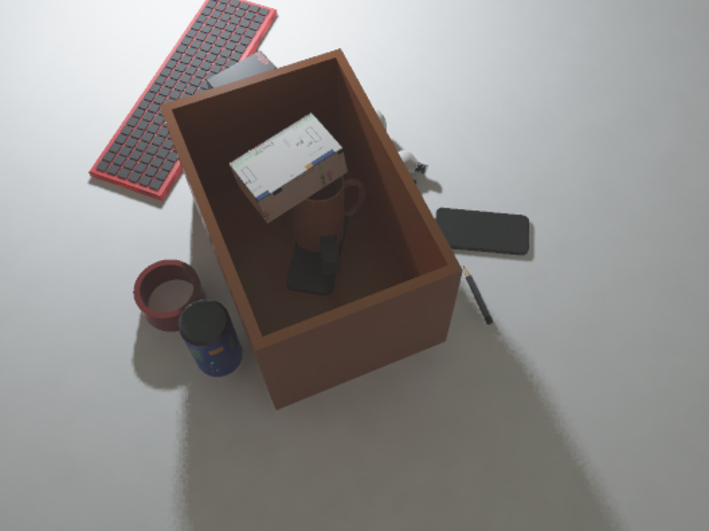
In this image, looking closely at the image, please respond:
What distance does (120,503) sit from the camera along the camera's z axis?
997mm

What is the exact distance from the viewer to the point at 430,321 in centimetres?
100.3

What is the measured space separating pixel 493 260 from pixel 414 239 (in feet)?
0.656

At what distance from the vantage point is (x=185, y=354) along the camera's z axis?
1094mm

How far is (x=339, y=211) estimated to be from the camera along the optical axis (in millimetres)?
1093

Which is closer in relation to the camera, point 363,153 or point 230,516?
point 230,516

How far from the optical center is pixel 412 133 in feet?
4.181

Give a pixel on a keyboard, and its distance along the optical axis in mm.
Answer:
(180, 74), 1317 mm

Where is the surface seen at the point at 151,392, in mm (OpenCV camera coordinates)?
(-282, 176, 1068)

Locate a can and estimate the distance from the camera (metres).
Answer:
[211, 337], 0.974 metres

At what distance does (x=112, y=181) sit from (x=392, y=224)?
462 mm

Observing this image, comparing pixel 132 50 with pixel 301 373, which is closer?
pixel 301 373

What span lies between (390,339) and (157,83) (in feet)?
2.082

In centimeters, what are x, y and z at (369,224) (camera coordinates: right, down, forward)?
(2.4, -6.3, 118.9)

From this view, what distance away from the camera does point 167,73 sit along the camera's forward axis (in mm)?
1319

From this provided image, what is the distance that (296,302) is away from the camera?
1.127 m

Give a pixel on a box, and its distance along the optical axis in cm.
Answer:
[289,166], 101.4 cm

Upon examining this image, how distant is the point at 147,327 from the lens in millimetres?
1115

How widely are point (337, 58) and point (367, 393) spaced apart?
0.466 metres

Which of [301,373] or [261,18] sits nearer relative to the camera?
[301,373]
